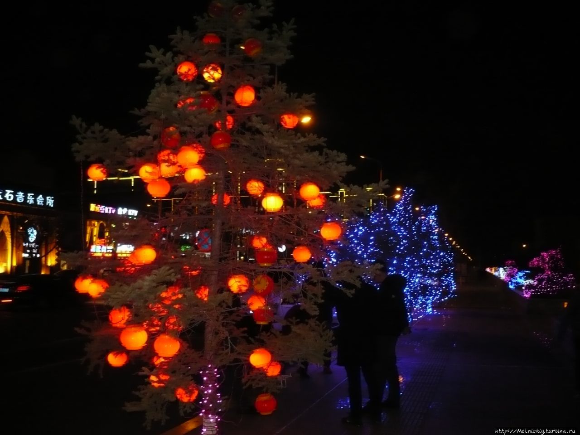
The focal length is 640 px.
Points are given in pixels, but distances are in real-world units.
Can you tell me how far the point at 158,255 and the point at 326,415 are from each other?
3.08 m

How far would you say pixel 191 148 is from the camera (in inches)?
196

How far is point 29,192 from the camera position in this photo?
36469 mm

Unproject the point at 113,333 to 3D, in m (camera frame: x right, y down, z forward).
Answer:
(-1.36, 0.89, 4.93)

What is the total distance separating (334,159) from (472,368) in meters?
6.22

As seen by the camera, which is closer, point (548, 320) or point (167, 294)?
point (167, 294)

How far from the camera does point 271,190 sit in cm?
537

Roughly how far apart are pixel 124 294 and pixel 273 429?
2894 mm

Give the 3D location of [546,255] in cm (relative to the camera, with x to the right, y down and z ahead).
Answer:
(927, 138, 2322)

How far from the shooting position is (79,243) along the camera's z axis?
3772 cm

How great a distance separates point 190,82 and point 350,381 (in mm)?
3525

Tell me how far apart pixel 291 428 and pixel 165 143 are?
327 cm

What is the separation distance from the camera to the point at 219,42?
5.29 meters

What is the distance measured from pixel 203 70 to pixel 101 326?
223cm

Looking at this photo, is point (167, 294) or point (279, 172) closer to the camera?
point (167, 294)

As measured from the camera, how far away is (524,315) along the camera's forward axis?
2122 centimetres

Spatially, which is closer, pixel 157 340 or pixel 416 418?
pixel 157 340

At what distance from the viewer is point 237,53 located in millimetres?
5453

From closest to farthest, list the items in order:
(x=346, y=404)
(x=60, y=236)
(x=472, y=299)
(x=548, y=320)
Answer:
(x=346, y=404), (x=548, y=320), (x=472, y=299), (x=60, y=236)

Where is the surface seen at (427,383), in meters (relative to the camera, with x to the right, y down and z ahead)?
(1.93, 2.32, 8.98)

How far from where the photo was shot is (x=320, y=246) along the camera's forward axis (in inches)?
218

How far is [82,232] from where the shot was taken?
755 centimetres

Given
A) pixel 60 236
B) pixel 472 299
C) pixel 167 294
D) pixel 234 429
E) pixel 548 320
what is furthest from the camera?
pixel 60 236
